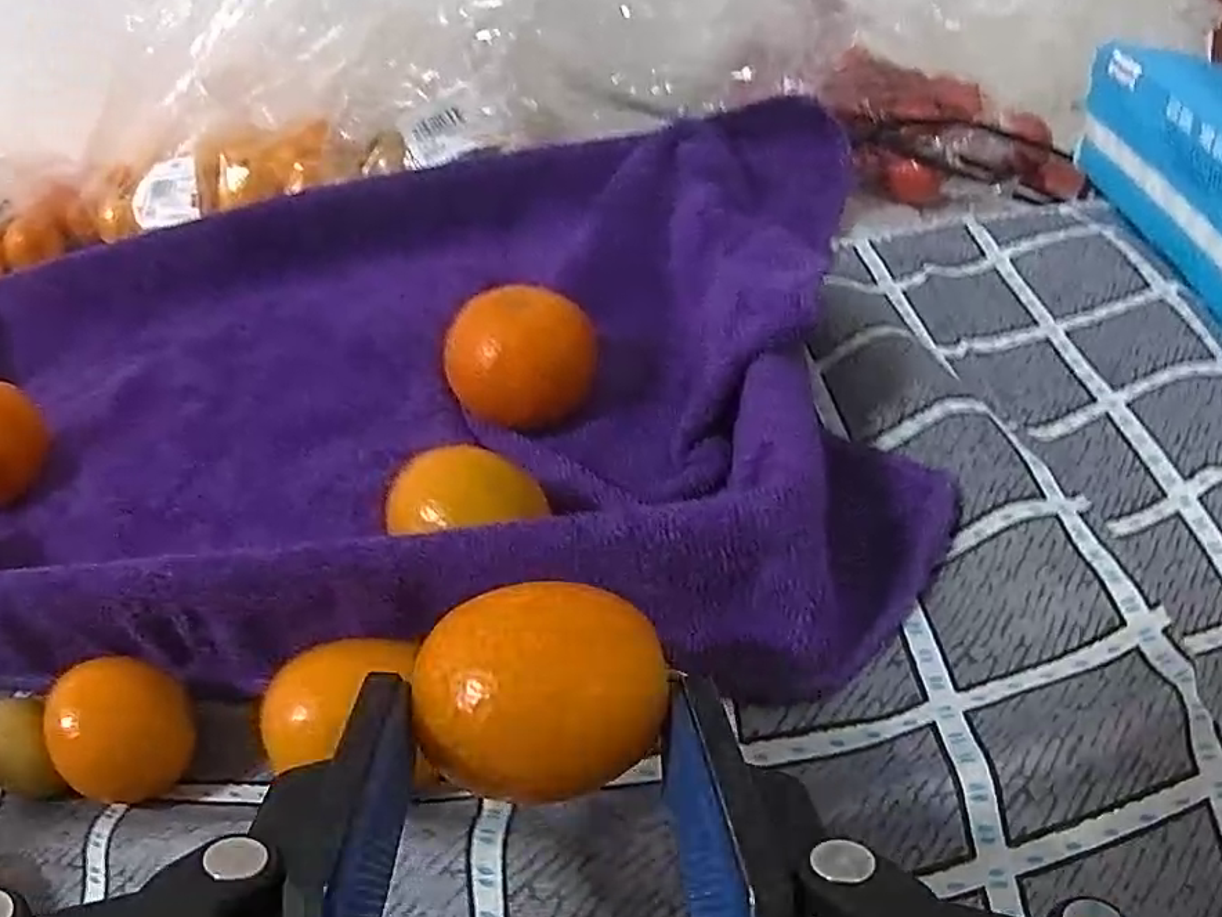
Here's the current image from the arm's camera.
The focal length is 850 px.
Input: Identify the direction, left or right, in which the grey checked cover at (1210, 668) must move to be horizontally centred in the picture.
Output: left
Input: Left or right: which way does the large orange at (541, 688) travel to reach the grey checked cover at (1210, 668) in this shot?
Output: right
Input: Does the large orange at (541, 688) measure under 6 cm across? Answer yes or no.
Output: Yes.
